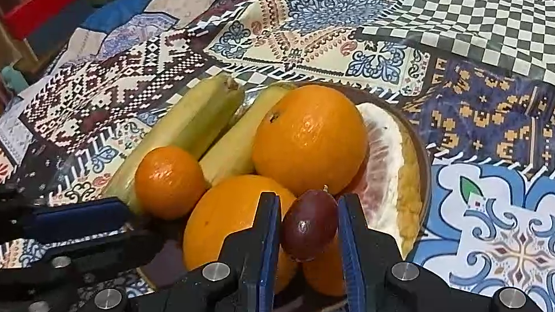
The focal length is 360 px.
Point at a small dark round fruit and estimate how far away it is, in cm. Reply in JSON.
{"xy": [310, 221], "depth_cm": 11.8}
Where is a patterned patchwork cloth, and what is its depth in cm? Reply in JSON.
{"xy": [554, 193], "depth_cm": 17.8}
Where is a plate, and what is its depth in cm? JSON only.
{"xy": [297, 304], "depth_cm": 14.6}
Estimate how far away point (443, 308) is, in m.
0.064
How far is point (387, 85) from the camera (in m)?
0.297
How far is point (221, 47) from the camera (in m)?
0.394
